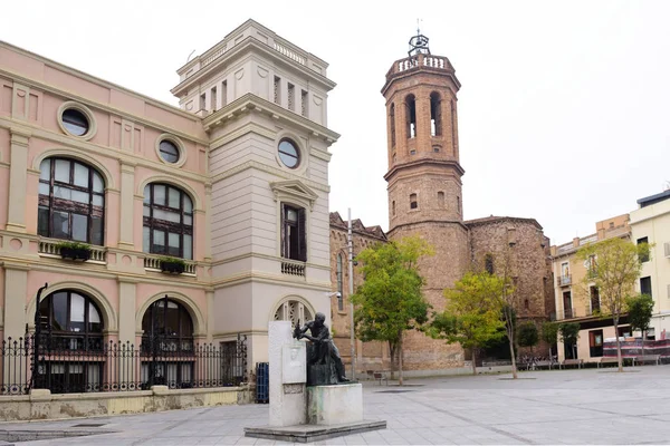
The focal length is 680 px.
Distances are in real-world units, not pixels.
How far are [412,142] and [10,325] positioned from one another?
39.8m

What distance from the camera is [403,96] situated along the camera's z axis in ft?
187

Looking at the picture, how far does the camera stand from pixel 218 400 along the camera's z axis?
23359 millimetres

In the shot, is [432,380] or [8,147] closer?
[8,147]

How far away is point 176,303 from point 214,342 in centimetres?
216

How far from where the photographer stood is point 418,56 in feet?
189

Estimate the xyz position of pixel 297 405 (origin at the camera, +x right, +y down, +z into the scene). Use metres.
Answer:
(-0.74, 3.59, 13.42)

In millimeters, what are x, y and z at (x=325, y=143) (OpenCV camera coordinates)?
(-431, -3624, 30953)

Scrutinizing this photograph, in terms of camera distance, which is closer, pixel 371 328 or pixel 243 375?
pixel 243 375

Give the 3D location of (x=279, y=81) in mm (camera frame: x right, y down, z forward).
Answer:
(-2363, -6040, 29156)

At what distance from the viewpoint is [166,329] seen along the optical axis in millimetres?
26188

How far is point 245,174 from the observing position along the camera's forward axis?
2702 cm

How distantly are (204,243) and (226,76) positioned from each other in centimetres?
715

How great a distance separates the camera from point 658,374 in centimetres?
3061

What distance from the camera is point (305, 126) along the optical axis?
29.5 m

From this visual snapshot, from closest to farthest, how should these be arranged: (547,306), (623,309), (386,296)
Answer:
1. (386,296)
2. (623,309)
3. (547,306)

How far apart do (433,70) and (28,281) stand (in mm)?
41736

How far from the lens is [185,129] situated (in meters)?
28.2

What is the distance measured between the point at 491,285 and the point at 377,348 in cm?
1152

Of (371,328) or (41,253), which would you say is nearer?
(41,253)

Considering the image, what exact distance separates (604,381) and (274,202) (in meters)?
15.0

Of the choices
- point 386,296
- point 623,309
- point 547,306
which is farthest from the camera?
point 547,306

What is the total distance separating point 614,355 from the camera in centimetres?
4884
